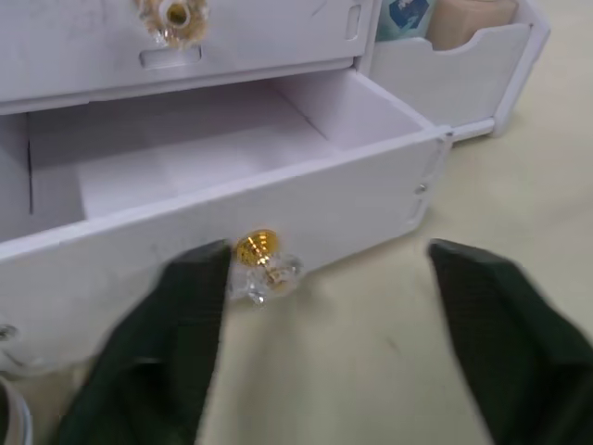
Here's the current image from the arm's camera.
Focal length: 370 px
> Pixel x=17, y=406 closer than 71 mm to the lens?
no
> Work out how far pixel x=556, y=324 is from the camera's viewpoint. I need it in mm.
62 mm
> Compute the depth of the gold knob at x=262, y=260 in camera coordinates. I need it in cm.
11.3 cm
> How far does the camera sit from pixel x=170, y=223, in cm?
9.5 cm
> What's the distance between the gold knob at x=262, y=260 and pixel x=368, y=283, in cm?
5.6 cm
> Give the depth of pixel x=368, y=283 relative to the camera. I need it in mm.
150 mm
